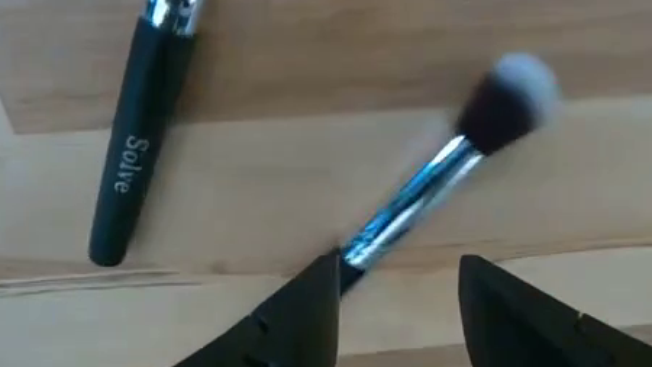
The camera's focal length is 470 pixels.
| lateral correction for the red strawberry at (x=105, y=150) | Not in the image. |
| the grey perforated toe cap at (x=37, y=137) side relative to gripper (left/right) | No grey perforated toe cap in this image. |
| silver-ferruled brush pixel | (x=470, y=134) |
